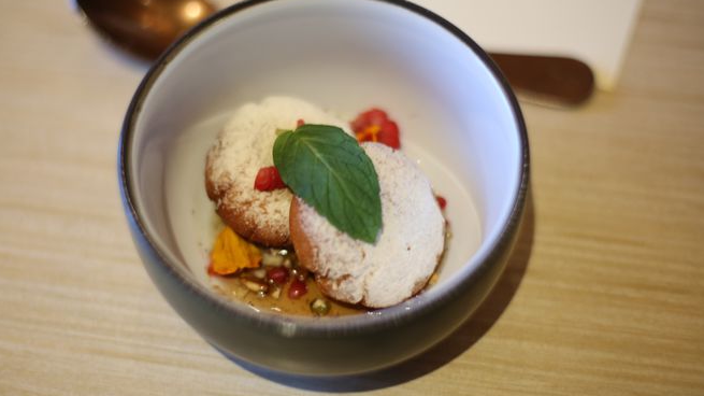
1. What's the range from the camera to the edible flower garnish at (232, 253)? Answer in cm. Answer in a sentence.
Along the camera's viewing axis, the edible flower garnish at (232, 253) is 27.9 centimeters out.
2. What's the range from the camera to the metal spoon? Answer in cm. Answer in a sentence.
Along the camera's viewing axis, the metal spoon is 34.0 centimeters out.
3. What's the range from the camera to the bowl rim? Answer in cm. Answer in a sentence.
Along the camera's viewing axis, the bowl rim is 22.0 centimeters out.
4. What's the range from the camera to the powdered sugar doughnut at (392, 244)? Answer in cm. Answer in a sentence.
Along the camera's viewing axis, the powdered sugar doughnut at (392, 244) is 25.5 centimeters out.
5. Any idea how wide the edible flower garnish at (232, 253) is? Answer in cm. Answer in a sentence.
To grasp the edible flower garnish at (232, 253), the gripper must open about 1.5 centimeters.
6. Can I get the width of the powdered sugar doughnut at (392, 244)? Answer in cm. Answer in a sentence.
The width of the powdered sugar doughnut at (392, 244) is 4.1 centimeters.
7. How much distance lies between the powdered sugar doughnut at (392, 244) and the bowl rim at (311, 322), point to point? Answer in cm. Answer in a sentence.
The estimated distance from the bowl rim at (311, 322) to the powdered sugar doughnut at (392, 244) is 4.5 centimeters.
